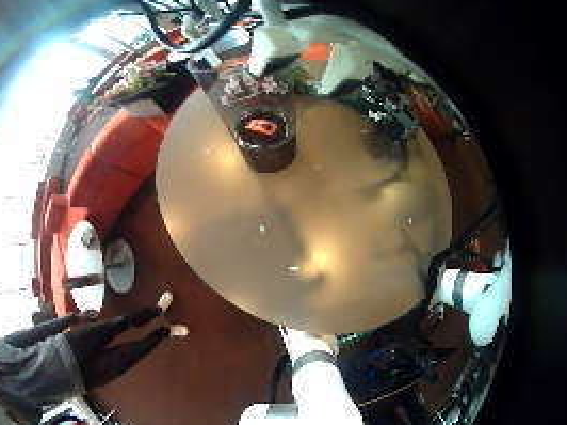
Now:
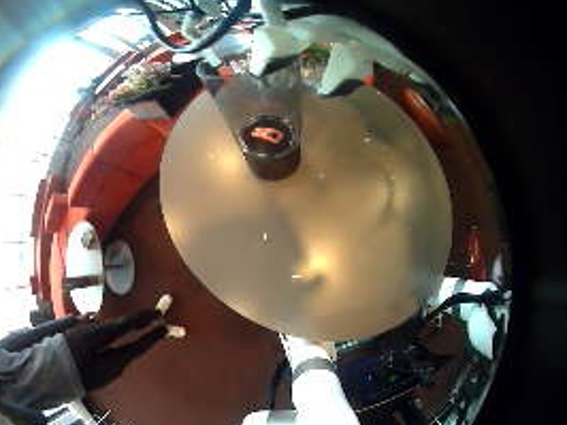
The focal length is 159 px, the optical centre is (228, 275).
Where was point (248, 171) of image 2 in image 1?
[244, 166]
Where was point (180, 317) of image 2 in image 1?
[181, 316]
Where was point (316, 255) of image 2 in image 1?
[316, 247]
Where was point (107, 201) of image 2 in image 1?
[106, 201]
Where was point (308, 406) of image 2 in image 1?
[308, 400]
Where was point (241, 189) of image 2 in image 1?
[238, 183]
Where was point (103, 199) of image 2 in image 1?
[102, 199]
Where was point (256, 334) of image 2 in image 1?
[257, 333]
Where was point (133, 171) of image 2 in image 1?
[132, 171]
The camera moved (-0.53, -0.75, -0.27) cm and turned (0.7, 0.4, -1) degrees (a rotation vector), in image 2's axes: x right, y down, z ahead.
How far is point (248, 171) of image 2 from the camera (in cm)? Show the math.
Same point in image 1: (244, 166)
Lens distortion: too large to triangulate
Estimated depth ≈ 32.7 cm
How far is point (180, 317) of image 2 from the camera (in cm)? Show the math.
Same point in image 1: (181, 316)
Lens distortion: small
Without the rotation = (181, 316) rotated by (-0.7, -0.4, 1) degrees = (179, 317)
Parallax in x = 179 − 180 = -1 px, too small to triangulate
Estimated depth ≈ 136.3 cm
